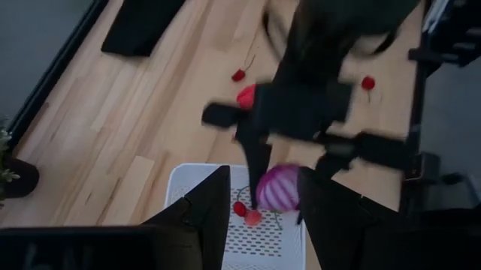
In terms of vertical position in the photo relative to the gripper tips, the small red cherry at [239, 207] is further down.
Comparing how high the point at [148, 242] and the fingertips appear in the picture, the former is lower.
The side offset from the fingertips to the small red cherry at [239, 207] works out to 0.016 m left.
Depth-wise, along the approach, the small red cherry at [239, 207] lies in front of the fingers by 0.242 m.
